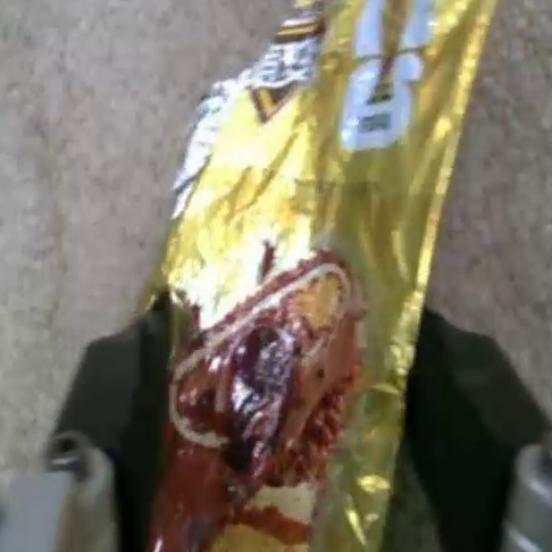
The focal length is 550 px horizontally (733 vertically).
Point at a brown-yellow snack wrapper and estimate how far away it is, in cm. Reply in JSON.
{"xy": [316, 174], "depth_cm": 11.5}
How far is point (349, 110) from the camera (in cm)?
11.5
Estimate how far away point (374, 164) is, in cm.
11.2
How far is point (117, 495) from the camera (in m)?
0.090
